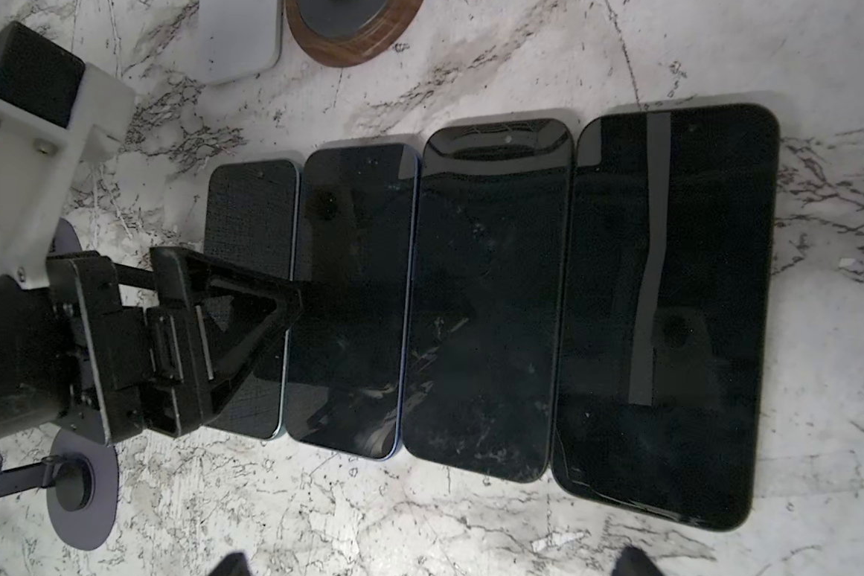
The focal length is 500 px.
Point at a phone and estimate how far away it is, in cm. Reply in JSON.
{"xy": [674, 176], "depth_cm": 19.2}
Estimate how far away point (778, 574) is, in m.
0.176
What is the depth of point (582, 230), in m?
0.206
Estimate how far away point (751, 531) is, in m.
0.181
